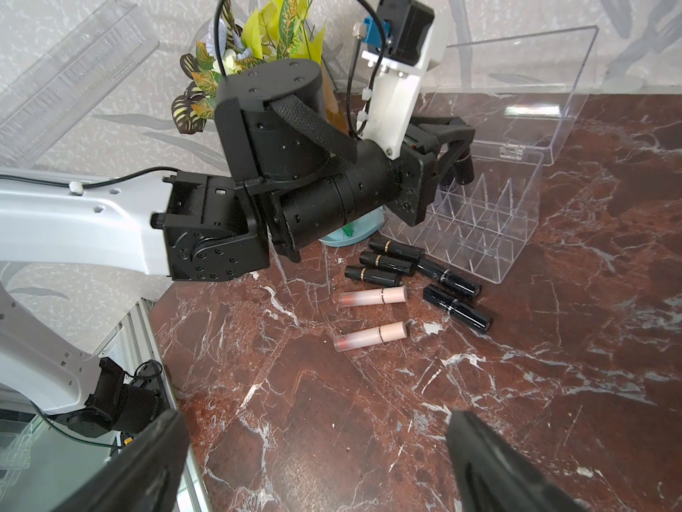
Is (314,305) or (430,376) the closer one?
(430,376)

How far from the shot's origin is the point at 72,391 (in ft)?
1.075

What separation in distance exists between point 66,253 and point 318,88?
0.690 ft

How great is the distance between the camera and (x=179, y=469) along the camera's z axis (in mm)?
86

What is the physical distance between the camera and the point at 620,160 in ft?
1.172

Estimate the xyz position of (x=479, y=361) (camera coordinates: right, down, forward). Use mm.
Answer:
(142, 102, 313)

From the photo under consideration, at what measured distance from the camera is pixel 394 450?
303mm

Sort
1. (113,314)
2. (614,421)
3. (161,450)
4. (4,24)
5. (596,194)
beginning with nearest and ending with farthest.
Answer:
(161,450)
(614,421)
(596,194)
(4,24)
(113,314)

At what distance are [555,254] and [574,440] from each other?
0.556ft

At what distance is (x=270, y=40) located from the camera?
0.475 m

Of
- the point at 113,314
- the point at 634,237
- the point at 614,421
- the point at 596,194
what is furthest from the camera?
the point at 113,314

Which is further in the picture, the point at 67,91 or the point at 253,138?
the point at 67,91

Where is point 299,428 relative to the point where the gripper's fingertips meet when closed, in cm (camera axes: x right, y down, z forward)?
(-4.6, 15.0, 26.0)

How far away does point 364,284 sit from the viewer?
42.1cm

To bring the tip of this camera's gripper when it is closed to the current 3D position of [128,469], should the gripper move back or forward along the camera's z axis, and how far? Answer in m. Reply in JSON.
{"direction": "back", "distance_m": 0.030}

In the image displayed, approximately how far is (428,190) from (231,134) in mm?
159

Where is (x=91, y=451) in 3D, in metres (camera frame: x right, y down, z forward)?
(-0.466, 0.338, 0.492)

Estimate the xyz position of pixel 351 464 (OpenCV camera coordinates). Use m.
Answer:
(0.010, 0.210, 0.311)

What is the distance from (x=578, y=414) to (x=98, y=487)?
33.4 cm

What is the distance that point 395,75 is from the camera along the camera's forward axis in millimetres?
221

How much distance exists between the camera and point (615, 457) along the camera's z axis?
0.793ft

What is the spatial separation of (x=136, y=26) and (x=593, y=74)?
29.97 inches

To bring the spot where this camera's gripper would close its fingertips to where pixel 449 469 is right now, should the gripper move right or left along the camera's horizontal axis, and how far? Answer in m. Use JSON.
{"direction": "right", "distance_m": 0.108}

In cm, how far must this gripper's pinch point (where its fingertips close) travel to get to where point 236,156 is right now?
15.9

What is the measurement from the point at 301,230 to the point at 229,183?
7.8 centimetres

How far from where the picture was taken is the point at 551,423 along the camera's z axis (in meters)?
0.266

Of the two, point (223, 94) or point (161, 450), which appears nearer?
point (161, 450)
